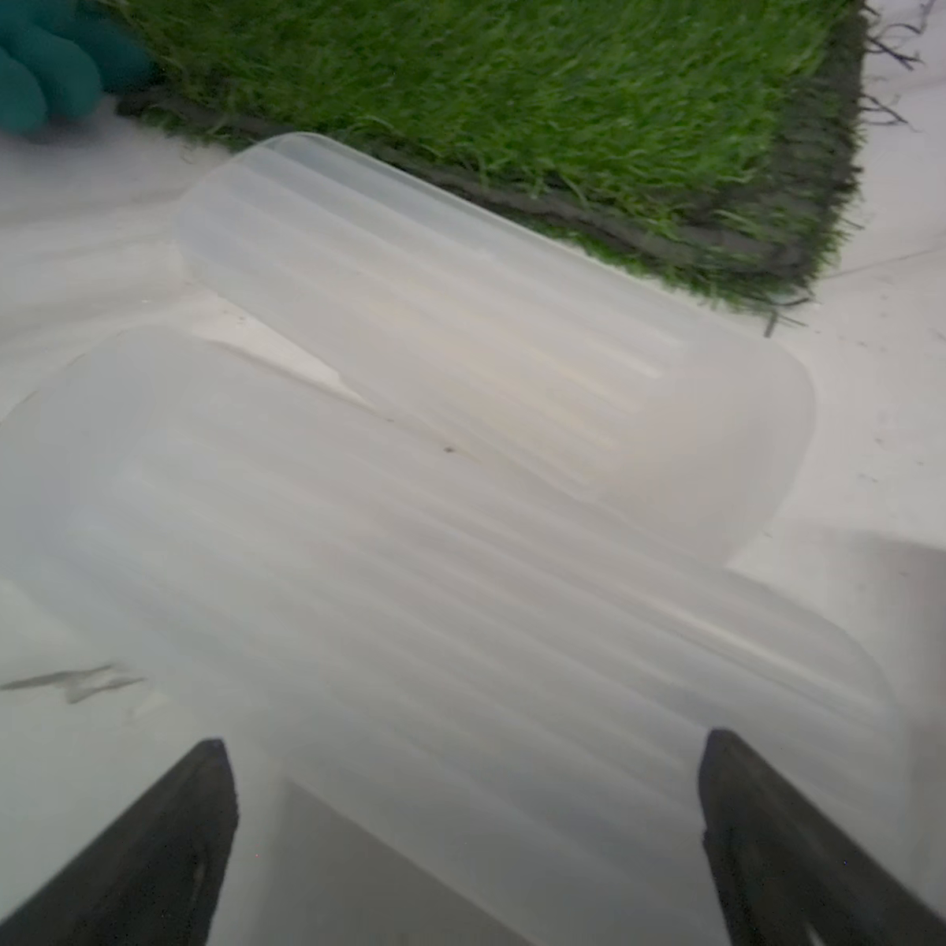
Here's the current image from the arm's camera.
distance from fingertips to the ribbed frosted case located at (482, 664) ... 3 centimetres
